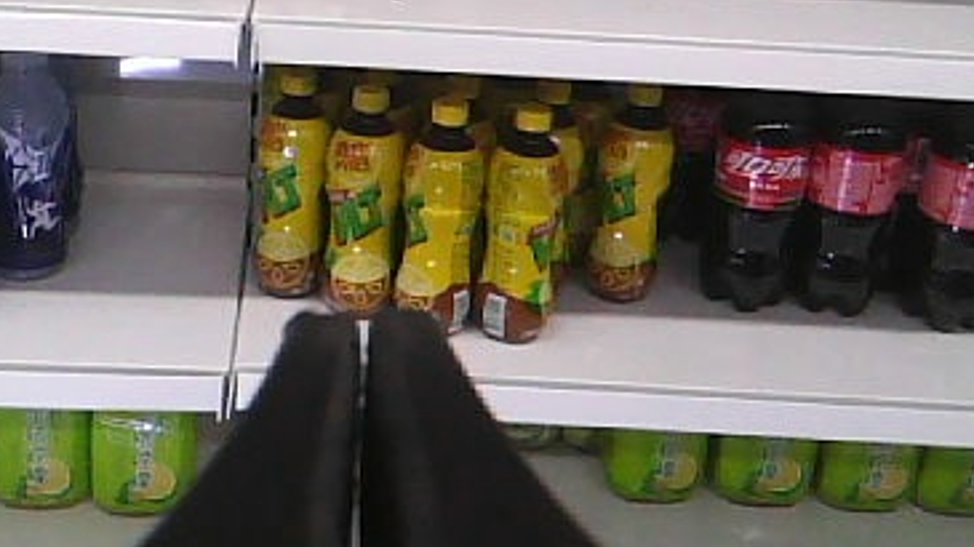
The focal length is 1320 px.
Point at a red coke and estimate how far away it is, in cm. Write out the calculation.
Location: (756, 166)
Edge pixels: (715, 194), (799, 207)
Span in pixels = sqrt((799 - 715)^2 + (207 - 194)^2) = 85 px
True span ≈ 7.4 cm
Depth = focal length * true span / span in pixels = 1320 * 7.4 / 85 = 114.9 cm
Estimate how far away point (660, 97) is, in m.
1.149
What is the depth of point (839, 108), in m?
1.158
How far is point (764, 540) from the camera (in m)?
1.286
